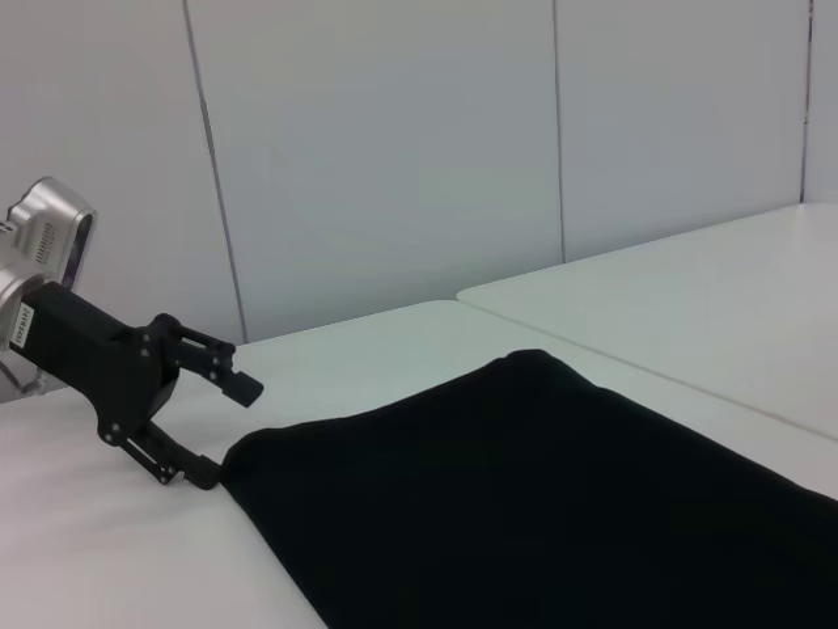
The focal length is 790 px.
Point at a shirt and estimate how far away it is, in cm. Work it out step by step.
Pixel: (550, 498)
Opposite edges: (227, 489), (805, 489)
Size in the image = 805 - 227 = 578 px
Real size ~ 32.2 cm
Distance = focal length * real size / size in the image = 790 * 32.2 / 578 = 44.0 cm
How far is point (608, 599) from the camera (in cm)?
34.9
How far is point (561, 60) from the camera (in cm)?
90.6
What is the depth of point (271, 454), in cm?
50.1
